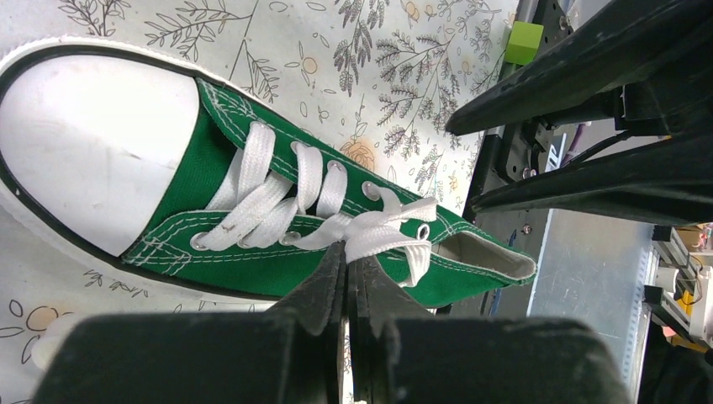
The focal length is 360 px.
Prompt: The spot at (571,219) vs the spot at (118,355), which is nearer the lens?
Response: spot at (118,355)

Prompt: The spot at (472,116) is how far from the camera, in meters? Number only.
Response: 0.114

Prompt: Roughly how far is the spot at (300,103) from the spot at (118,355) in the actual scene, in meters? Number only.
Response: 0.188

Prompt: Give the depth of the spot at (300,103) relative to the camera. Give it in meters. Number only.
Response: 0.204

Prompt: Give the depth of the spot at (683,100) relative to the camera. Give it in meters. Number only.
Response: 0.120

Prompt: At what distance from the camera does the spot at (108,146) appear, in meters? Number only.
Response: 0.116

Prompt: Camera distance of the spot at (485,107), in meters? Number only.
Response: 0.111

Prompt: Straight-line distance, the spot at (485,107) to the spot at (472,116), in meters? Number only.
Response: 0.005

